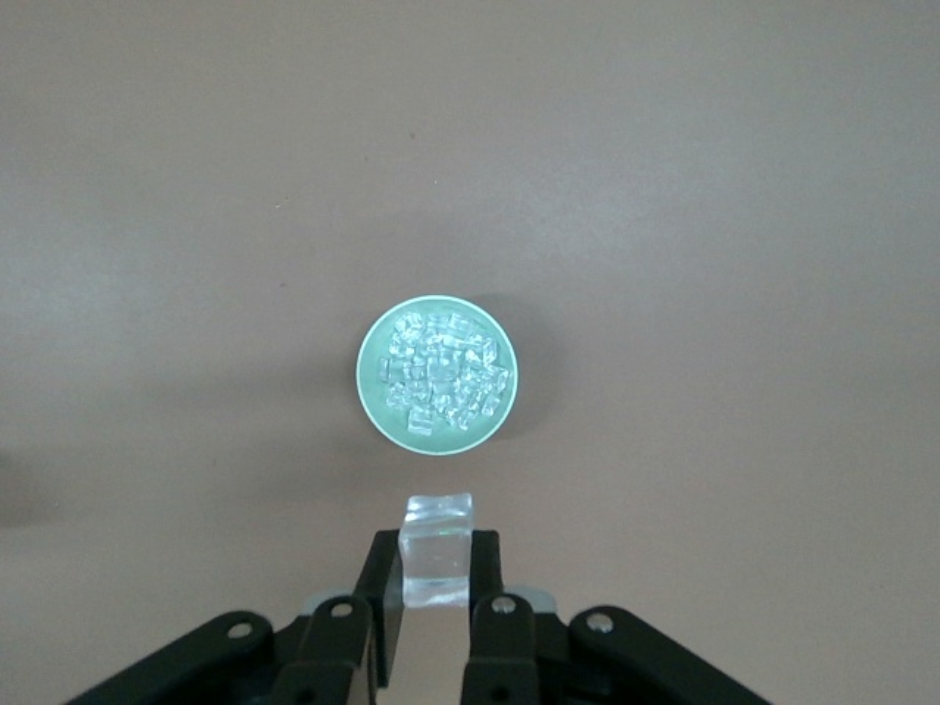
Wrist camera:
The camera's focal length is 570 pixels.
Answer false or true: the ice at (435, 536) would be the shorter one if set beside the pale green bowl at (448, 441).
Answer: true
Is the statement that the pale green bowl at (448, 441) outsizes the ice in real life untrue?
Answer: no
